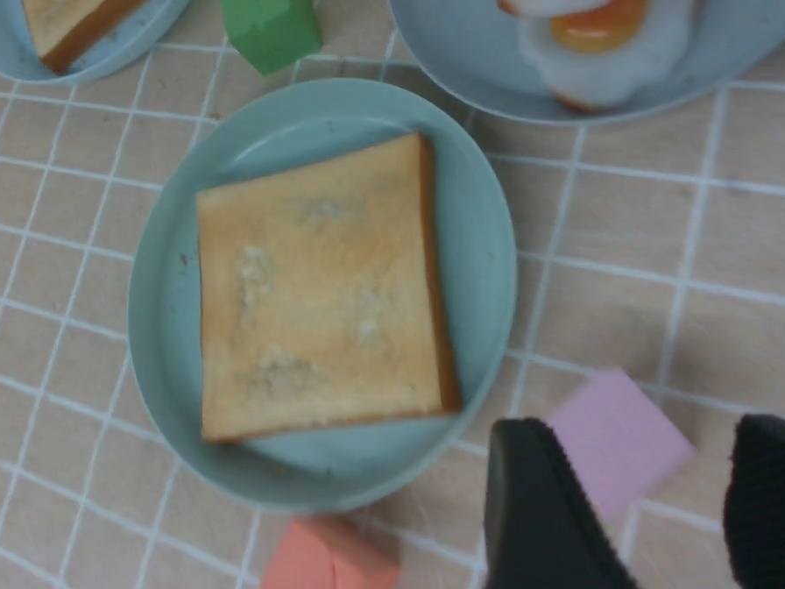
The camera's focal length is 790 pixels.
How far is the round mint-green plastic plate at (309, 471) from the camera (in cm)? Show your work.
Physical size ≈ 19.1 cm
Edges: (233, 496), (412, 94)
Size in the image = √((412 - 233)² + (496 - 94)²) = 440 px
Distance from the camera = focal length · physical size / size in the image = 790 · 19.1 / 440 = 34.3 cm
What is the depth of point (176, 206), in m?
0.401
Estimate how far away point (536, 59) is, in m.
0.343
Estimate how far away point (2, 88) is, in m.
0.507
